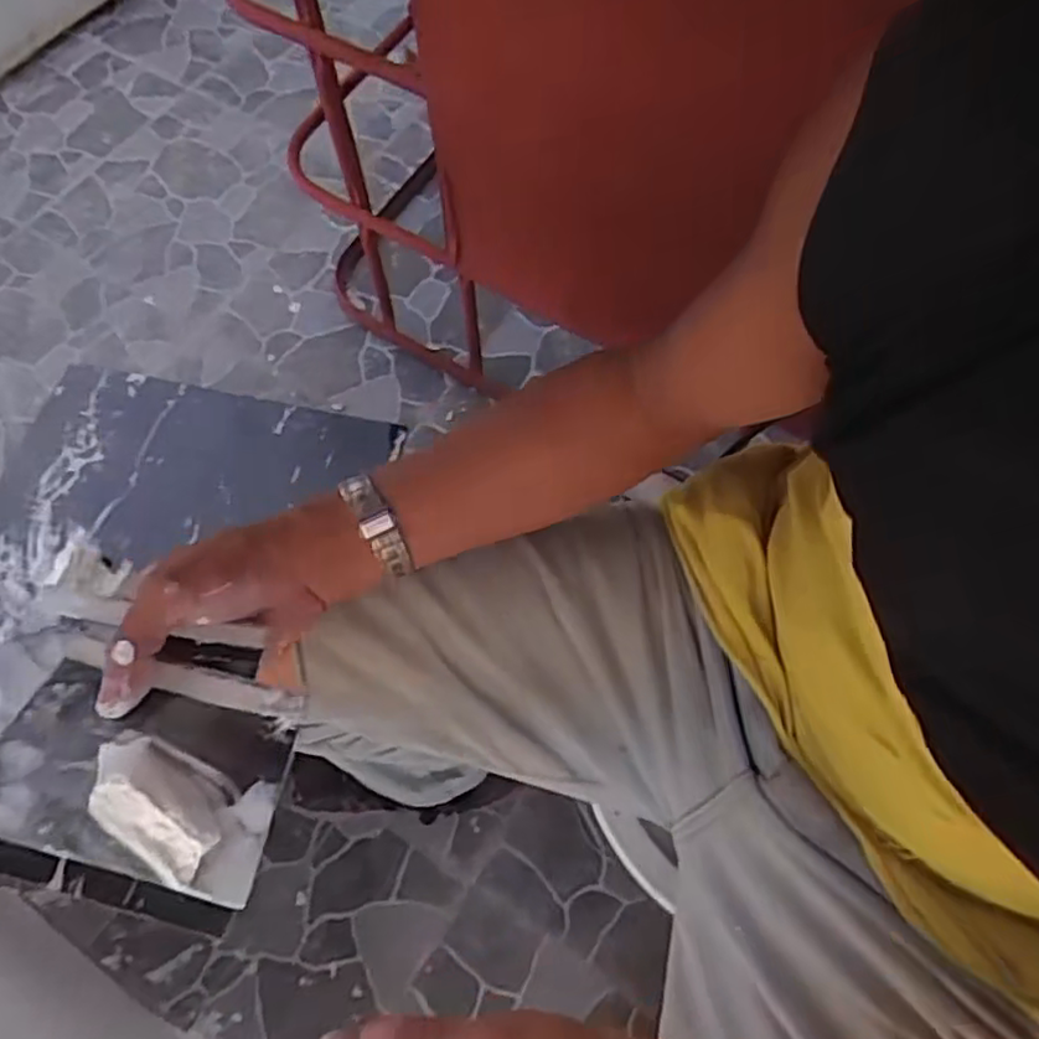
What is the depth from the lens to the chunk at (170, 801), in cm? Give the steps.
Opposite edges: (97, 755), (221, 838)
Actual size parallel to the image plane ≈ 6.6 cm
Apparent size = √((221 - 97)² + (838 - 755)²) = 149 px
Focal length ≈ 760 px
Distance from the camera = focal length · actual size / apparent size = 760 · 6.6 / 149 = 33.7 cm
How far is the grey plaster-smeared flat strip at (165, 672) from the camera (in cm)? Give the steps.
Opposite edges: (60, 645), (299, 720)
Actual size parallel to the image plane ≈ 12.8 cm
Apparent size = √((299 - 60)² + (720 - 645)²) = 250 px
Distance from the camera = focal length · actual size / apparent size = 760 · 12.8 / 250 = 38.9 cm
